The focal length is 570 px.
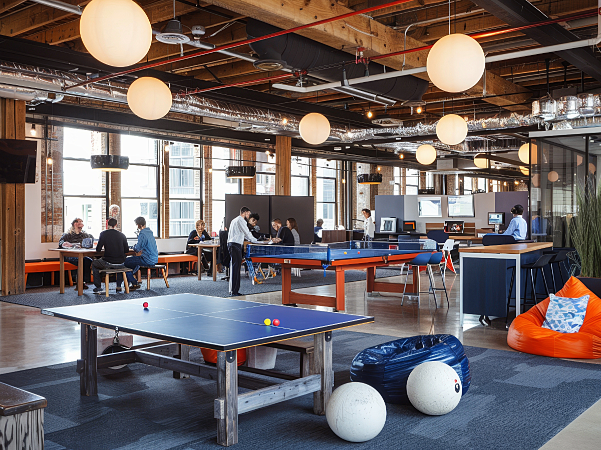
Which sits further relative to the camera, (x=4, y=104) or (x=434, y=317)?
(x=4, y=104)

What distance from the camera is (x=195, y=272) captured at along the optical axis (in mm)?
14609

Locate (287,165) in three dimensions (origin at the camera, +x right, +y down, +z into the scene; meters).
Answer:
(-0.33, -1.47, 14.18)

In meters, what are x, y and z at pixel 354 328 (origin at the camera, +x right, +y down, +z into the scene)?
(0.68, 1.31, 7.27)

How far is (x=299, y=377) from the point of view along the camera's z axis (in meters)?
4.16

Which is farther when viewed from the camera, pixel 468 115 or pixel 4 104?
pixel 468 115

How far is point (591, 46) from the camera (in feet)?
25.4

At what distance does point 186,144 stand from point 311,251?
26.2 feet

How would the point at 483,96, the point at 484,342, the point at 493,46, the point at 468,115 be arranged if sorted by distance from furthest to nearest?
the point at 468,115
the point at 483,96
the point at 493,46
the point at 484,342

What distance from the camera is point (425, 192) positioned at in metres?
21.1

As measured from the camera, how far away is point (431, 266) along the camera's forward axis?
1509cm

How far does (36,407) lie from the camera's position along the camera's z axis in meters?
2.31

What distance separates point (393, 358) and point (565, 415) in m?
1.25

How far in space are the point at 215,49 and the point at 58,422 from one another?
15.1 ft

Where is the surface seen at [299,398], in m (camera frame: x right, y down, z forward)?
(-0.01, 1.36, 4.48)

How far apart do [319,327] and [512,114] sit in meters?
9.42

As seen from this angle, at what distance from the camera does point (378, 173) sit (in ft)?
66.5

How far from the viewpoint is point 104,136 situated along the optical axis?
14117mm

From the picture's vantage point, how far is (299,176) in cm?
2019

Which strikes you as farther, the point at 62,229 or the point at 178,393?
the point at 62,229

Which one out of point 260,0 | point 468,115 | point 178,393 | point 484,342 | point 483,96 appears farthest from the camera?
point 468,115

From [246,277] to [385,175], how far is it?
1177 cm

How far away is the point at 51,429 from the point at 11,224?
7726 mm
